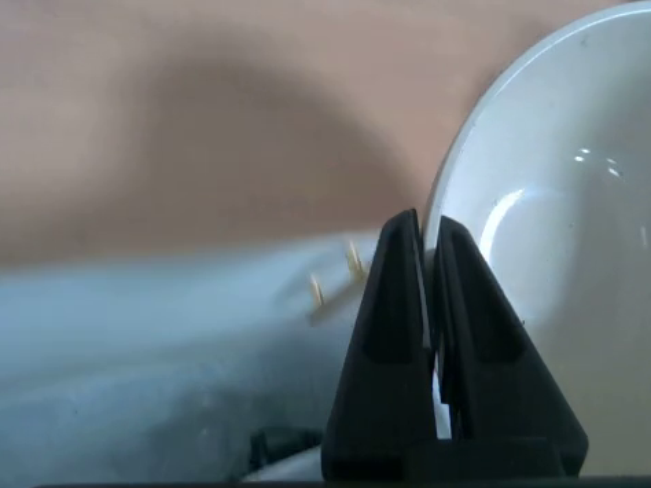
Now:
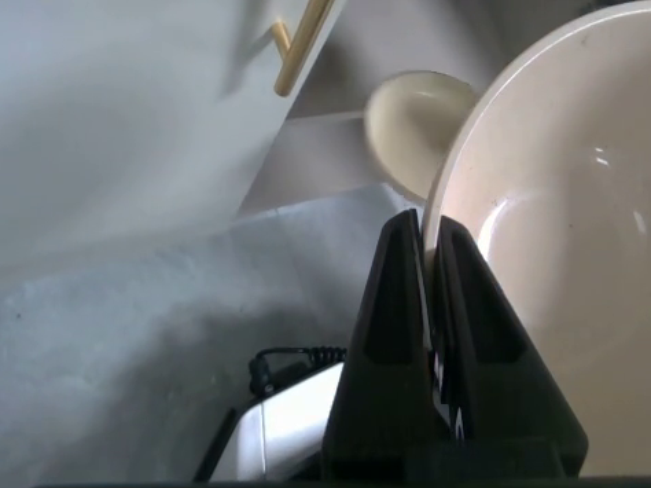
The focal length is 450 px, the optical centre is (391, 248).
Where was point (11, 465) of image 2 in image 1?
out of view
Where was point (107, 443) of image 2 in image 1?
out of view
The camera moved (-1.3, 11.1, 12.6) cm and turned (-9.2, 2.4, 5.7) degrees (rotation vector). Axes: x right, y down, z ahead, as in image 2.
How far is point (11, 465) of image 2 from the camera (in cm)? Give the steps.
Same point in image 1: out of view, so can't triangulate
Depth ≈ 59.1 cm
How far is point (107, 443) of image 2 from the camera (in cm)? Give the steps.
Same point in image 1: out of view, so can't triangulate
Depth ≈ 64.7 cm
